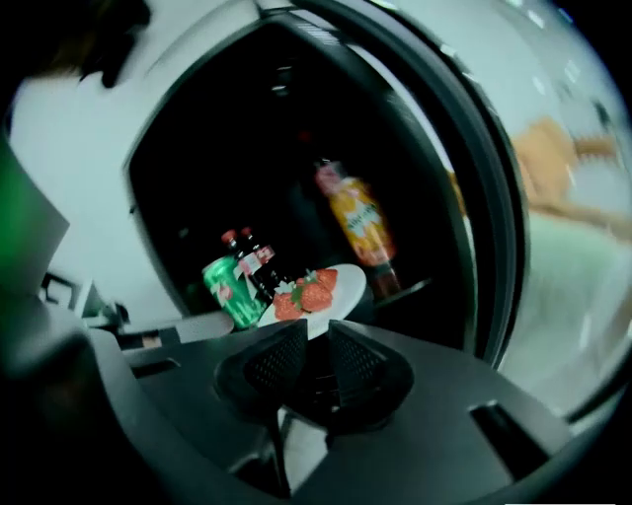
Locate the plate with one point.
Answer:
(348,286)

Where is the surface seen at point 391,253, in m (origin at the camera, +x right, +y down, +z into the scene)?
(0.097, 0.005, 0.181)

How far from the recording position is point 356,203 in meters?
0.17

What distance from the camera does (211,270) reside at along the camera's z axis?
0.639 ft

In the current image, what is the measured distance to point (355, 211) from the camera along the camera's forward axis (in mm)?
174

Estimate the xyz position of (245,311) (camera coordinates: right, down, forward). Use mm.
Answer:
(-109, 94, 207)

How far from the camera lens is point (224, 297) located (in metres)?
0.20

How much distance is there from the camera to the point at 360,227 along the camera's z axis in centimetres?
17.8

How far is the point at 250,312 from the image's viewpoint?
0.692ft

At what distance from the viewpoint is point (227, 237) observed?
265 mm

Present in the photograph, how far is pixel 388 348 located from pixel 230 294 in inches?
8.52

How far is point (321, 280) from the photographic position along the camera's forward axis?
197 millimetres
